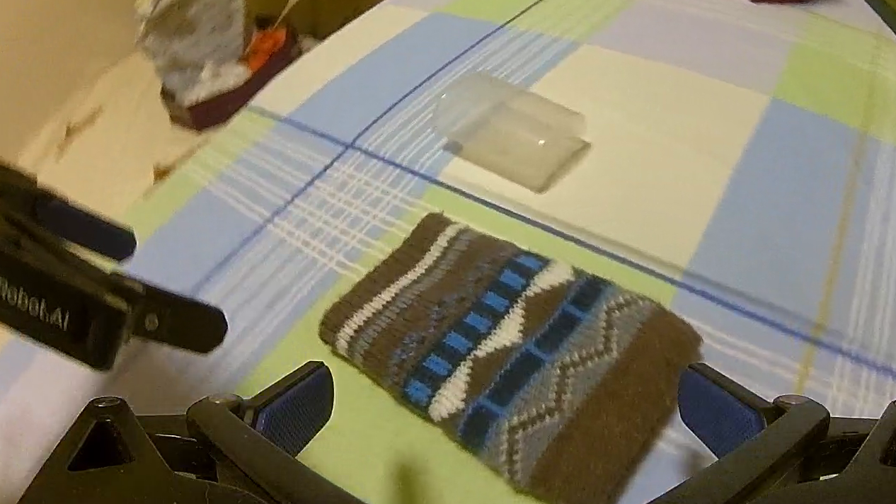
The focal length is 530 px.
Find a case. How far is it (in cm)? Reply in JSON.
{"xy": [507, 136], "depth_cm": 30.9}
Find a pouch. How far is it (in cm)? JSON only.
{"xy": [507, 359], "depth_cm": 19.8}
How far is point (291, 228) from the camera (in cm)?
28.5
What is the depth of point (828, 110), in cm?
30.9
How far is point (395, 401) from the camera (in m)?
0.211
